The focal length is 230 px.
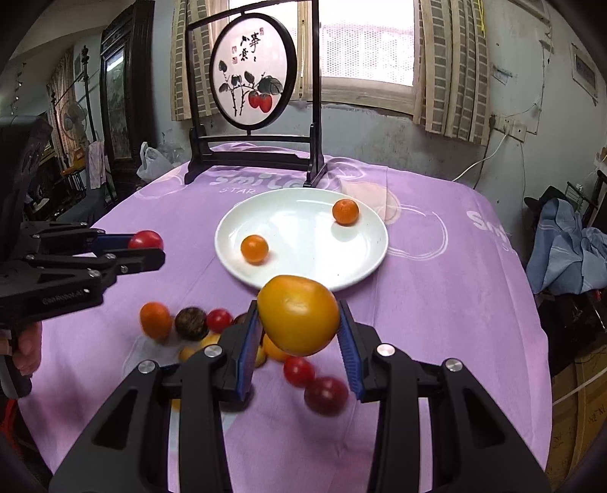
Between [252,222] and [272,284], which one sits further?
[252,222]

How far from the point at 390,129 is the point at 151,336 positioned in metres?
1.112

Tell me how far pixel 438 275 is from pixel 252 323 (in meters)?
0.286

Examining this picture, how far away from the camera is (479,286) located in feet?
0.866

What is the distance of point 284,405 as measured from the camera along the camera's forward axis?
0.182 meters

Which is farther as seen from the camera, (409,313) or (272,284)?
(409,313)

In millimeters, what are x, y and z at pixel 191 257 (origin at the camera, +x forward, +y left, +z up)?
(337, 171, -14)

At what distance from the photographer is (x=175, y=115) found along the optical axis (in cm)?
99.8

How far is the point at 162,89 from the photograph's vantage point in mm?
1101

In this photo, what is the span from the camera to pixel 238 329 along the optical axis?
9.4cm

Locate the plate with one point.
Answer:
(364, 266)

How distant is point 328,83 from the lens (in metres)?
0.905

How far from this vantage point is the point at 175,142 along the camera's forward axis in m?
1.343

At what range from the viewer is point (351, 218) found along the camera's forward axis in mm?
374

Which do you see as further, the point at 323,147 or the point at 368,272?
the point at 323,147

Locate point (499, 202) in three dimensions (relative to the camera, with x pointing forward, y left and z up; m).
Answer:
(0.843, -1.002, 0.231)

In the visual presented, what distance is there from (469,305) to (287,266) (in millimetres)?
257

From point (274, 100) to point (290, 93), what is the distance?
0.044 m

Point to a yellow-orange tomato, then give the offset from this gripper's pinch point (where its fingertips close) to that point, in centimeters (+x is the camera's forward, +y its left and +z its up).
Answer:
(299, 314), offset (-3.0, 0.2, 0.8)
